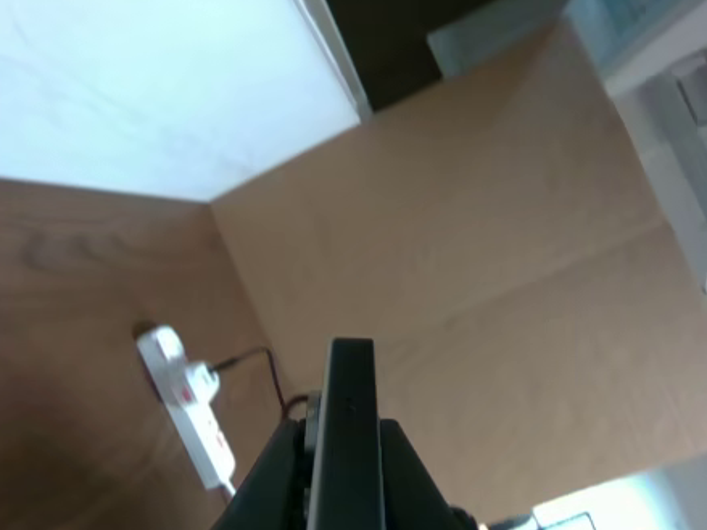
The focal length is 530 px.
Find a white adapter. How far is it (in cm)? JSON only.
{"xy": [184, 380], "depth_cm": 62.2}
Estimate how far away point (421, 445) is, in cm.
101.8
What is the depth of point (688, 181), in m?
3.184
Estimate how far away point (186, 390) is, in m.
0.622
